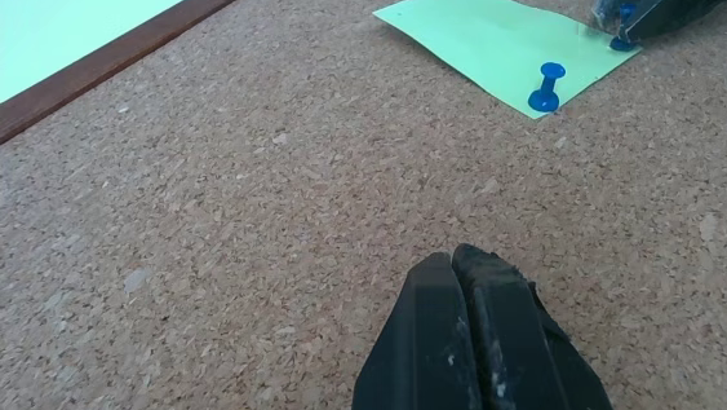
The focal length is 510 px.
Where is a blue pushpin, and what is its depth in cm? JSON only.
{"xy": [544, 101], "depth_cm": 14.3}
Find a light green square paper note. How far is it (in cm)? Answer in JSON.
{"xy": [495, 39], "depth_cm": 17.1}
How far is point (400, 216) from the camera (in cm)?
12.1
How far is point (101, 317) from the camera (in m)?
0.108
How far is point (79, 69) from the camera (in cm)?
17.6
